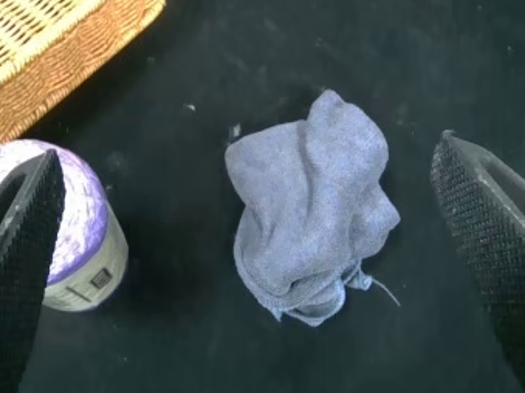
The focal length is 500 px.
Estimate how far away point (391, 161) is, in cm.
34.4
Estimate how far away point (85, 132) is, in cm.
33.1
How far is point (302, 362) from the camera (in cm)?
29.3
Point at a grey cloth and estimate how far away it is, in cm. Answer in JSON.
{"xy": [307, 164], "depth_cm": 28.3}
